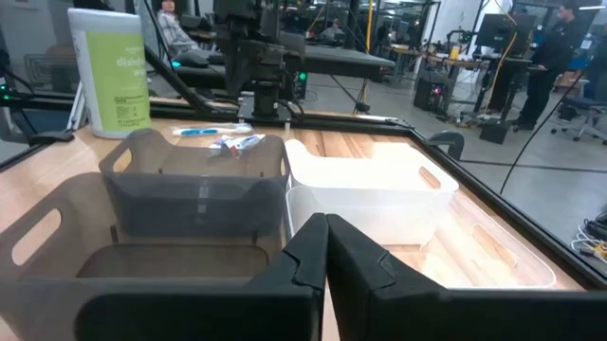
Give me the range from the camera to the spot at pixel (502, 282).
34.1 centimetres.
Not the pixel distance, the real one: how far is the spot at pixel (103, 244) from the spot at pixel (55, 29)?
295.0 centimetres.
What distance is the spot at pixel (55, 29) from the camera at?
237.8 centimetres.
Quick one: the spot at pixel (103, 244) or the spot at pixel (114, 80), which is farther out from the camera?
The spot at pixel (114, 80).
